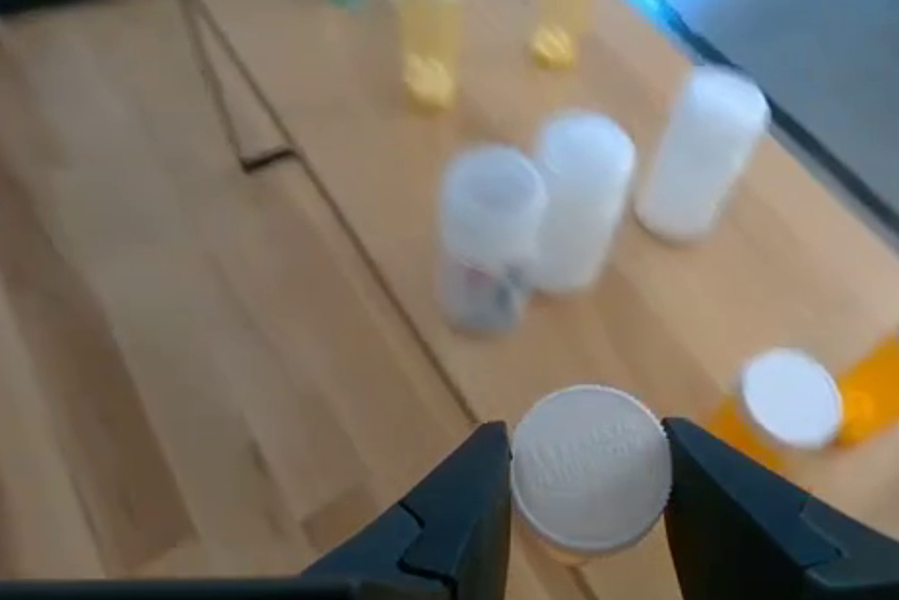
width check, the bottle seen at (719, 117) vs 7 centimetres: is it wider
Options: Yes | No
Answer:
No
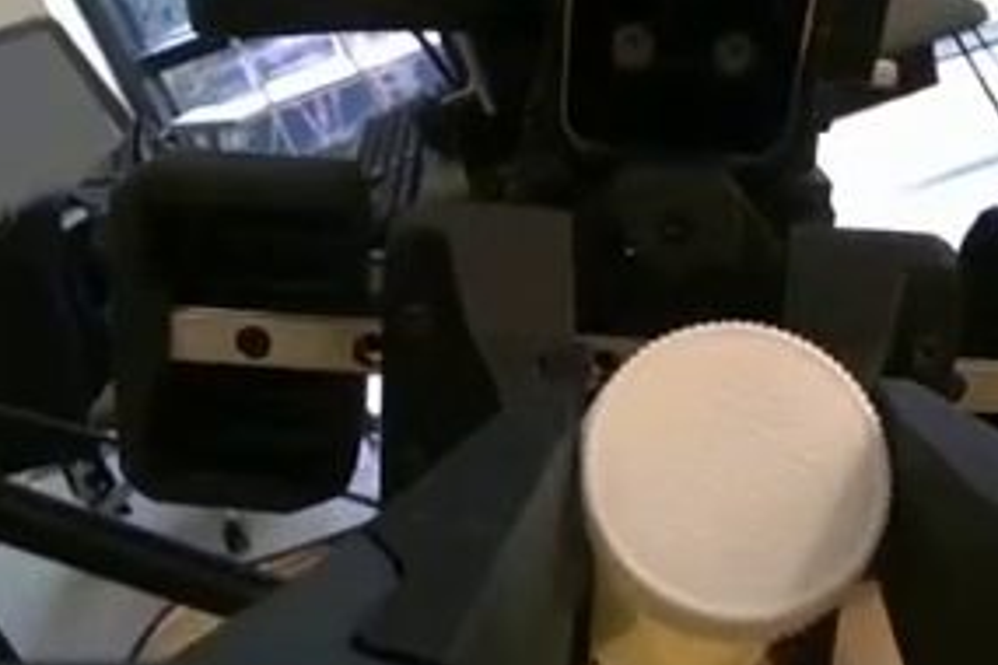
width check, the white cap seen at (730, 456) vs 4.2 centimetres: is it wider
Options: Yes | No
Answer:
No
